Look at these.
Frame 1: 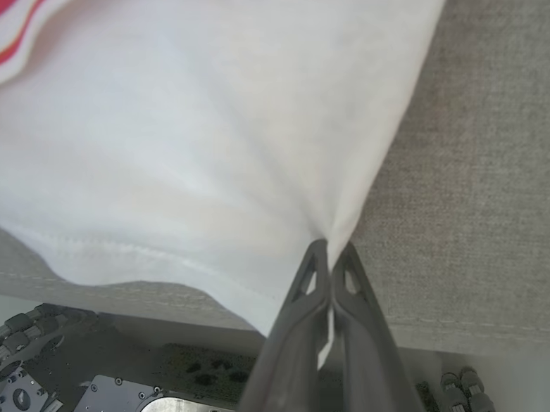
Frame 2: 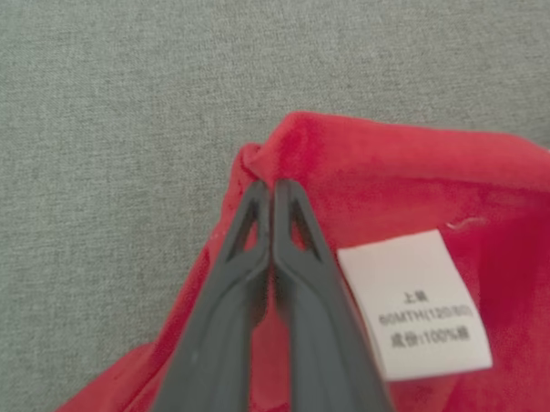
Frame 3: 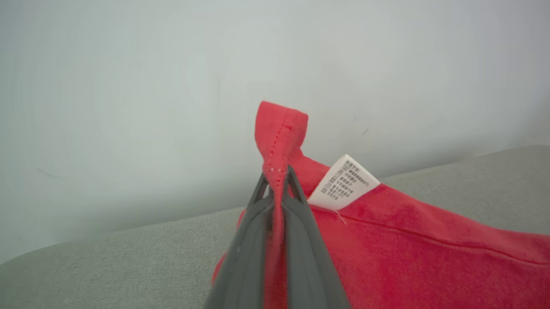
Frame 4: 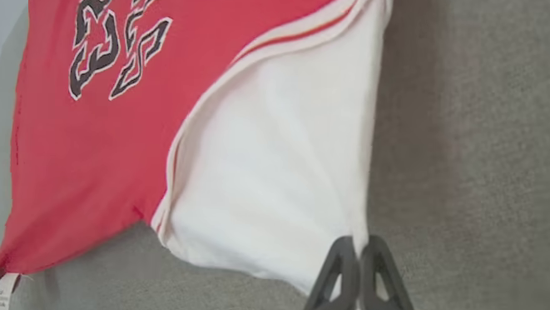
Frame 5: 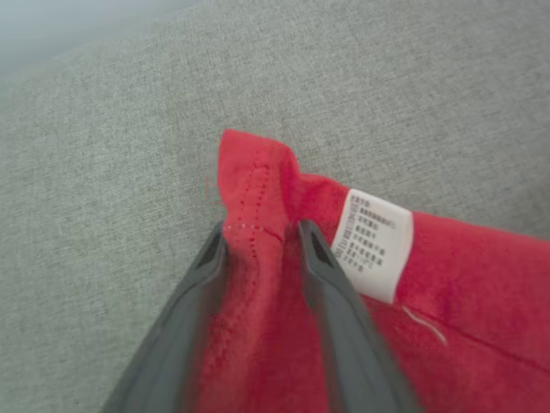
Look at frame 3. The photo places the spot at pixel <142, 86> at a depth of 0.275 m.
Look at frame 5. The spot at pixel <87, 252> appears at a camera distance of 0.107 m.
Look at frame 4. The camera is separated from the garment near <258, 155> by 0.169 m.
